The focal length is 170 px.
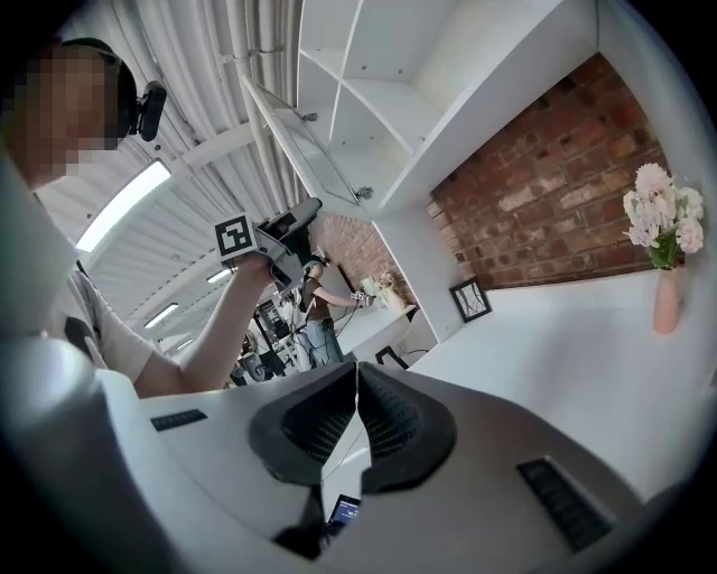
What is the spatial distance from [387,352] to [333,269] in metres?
1.850

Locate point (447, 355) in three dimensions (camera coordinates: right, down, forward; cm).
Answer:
(29.0, 23.6, 49.3)

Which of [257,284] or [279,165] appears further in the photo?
[279,165]

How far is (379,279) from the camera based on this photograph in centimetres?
123.5

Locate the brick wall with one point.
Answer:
(538, 191)

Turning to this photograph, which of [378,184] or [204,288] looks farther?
[204,288]

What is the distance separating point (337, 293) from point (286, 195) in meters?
1.607

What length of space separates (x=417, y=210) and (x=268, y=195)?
2639mm

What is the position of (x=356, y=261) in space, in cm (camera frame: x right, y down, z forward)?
(-2.3, -24.9, 190.9)

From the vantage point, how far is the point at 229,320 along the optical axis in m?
0.247

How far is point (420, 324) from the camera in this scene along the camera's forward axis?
3.211 feet

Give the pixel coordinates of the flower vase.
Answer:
(661, 241)

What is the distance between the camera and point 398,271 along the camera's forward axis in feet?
3.997

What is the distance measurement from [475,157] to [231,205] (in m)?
2.817

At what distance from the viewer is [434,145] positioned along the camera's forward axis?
0.245 meters

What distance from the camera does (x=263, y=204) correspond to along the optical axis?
96.80 inches

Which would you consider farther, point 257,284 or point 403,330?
point 403,330

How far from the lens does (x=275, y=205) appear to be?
104.41 inches

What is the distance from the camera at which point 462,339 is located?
0.521m
